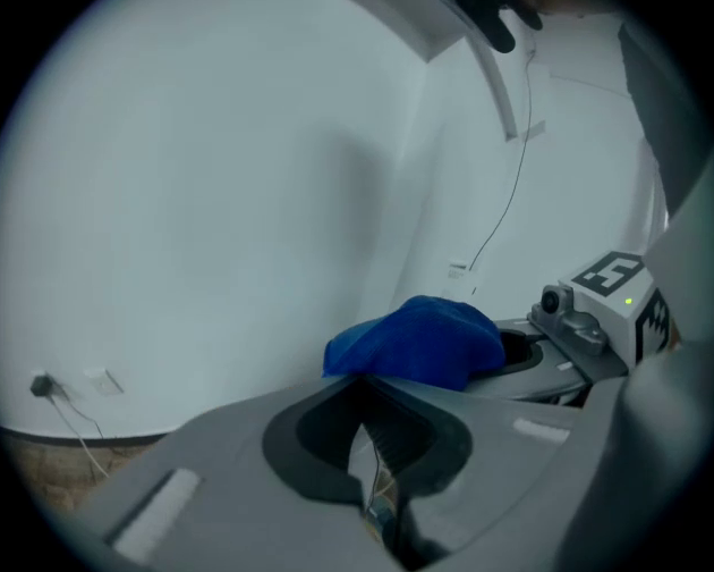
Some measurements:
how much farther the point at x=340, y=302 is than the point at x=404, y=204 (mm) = 89
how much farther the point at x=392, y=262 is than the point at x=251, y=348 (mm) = 130
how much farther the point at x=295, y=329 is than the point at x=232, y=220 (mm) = 222
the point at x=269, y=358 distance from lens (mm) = 484
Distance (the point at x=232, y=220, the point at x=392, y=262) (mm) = 457
